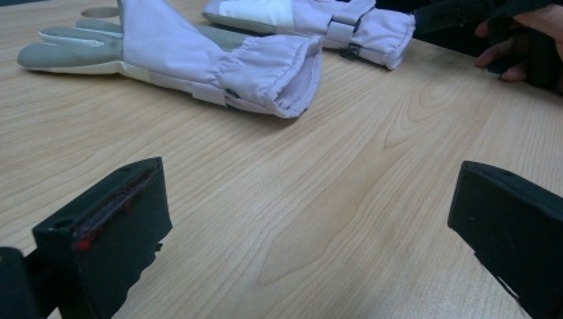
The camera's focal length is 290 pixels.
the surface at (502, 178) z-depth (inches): 2.9
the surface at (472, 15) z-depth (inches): 11.2
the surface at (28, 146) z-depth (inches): 6.9
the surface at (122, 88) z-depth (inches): 9.2
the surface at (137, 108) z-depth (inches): 8.4
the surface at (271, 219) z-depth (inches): 5.8
